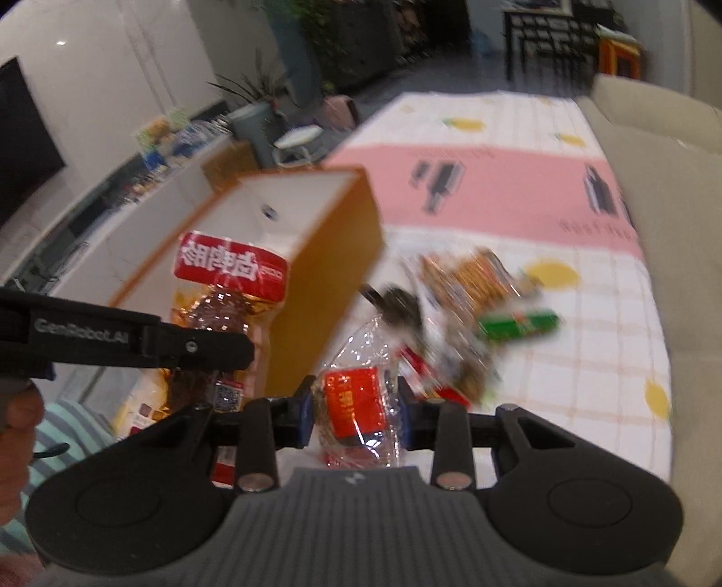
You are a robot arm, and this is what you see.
**Question:** Find a red label. Give the pixel, then the depth in m.
**Answer:** (357, 402), 0.12 metres

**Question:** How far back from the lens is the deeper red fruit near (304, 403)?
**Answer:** No deeper red fruit in view, so I can't say.

